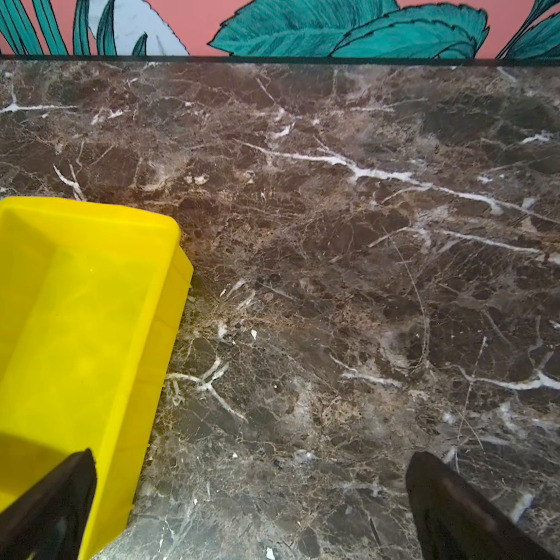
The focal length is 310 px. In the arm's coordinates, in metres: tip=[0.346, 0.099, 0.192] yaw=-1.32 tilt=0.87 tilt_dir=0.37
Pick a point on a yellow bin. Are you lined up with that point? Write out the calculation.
Yellow bin: pixel (47, 339)
Going straight down, the gripper lands at: (277, 440)
Offset right in the picture: about -0.218 m
Offset up in the picture: about 0.085 m
Picture right, in the arm's axes = (cos(yaw), sin(yaw)) = (cos(-1.32), sin(-1.32)) = (0.248, -0.969)
Picture up, in the arm's axes = (-sin(yaw), cos(yaw)) = (0.969, 0.248)
Move = offset right * picture right + offset up * picture up = -0.218 * (0.248, -0.969) + 0.085 * (0.969, 0.248) = (0.028, 0.232) m
New position = tip + move = (0.346, 0.099) + (0.028, 0.232) = (0.374, 0.331) m
Distance to move = sqrt(0.028^2 + 0.232^2) = 0.234 m
Lined up (within 0.02 m)? 0.234 >= 0.02, so no
